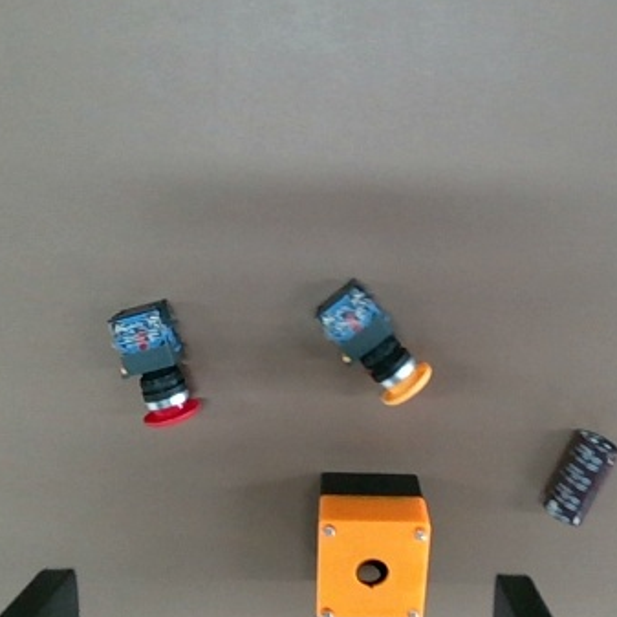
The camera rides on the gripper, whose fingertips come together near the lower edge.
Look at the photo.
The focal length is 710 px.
The Euclidean distance from the gripper fingertips to the orange box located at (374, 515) is 301 millimeters.
